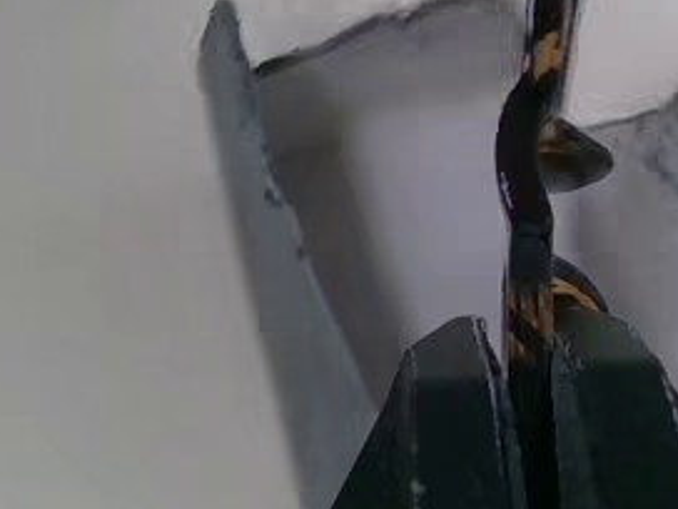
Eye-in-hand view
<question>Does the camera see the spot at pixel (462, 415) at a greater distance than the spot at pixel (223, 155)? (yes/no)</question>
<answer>no</answer>
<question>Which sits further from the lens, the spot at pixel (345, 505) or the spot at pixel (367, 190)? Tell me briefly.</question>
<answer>The spot at pixel (367, 190) is the farther one.</answer>
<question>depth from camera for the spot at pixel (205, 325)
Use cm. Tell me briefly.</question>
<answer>That's 15.9 centimeters.</answer>
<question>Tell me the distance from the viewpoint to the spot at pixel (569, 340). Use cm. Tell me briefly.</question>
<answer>About 8.2 centimeters.</answer>
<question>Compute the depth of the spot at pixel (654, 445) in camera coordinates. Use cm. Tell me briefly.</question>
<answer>That's 6.9 centimeters.</answer>
